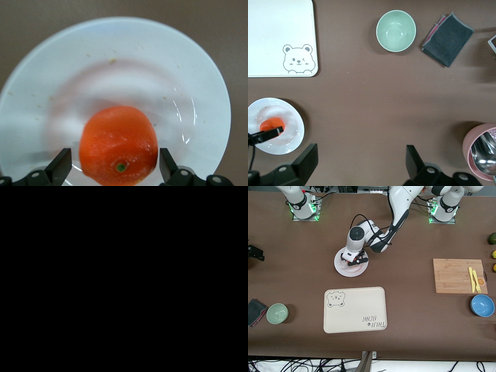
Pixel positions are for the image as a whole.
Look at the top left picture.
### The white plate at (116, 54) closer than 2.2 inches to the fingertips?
No.

